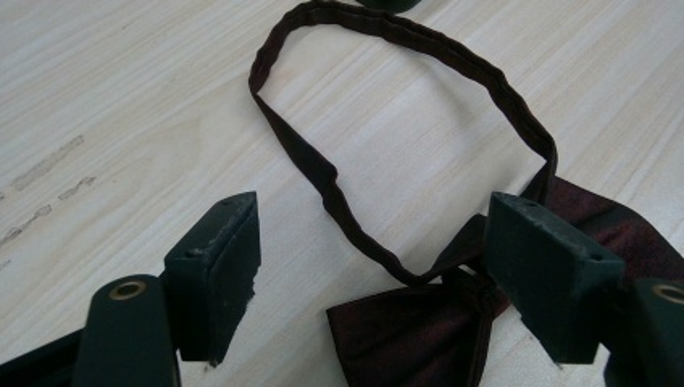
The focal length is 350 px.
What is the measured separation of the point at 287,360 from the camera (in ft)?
0.436

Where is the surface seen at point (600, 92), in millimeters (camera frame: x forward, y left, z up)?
(170, -126, 49)

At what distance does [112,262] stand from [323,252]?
0.306 feet

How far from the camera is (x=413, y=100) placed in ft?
0.573

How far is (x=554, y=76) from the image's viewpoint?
17.5 centimetres

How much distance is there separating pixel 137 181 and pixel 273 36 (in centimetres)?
10.3

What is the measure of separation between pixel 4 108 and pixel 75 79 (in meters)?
0.039

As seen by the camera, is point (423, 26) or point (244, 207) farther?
point (423, 26)

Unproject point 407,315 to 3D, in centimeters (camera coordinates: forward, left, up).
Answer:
(12.9, -2.4, -4.5)

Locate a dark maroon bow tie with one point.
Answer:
(420,339)

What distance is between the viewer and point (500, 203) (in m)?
0.089

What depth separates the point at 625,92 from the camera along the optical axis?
0.553 ft

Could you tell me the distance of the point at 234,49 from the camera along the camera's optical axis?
196mm

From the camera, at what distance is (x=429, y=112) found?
0.563ft

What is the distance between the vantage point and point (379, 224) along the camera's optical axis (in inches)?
5.95

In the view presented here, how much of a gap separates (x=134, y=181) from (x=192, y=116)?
0.042 m

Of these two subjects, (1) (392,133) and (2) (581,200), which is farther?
(1) (392,133)

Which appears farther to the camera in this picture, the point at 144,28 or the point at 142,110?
the point at 144,28
